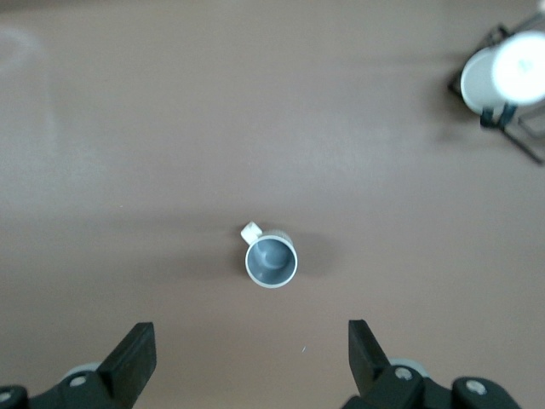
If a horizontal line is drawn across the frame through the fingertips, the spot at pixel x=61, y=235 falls above it.
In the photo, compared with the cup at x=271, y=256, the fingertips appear lower.
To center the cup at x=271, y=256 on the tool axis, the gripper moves 0.9 cm right and 8.2 cm down.
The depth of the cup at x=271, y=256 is 60.1 cm.
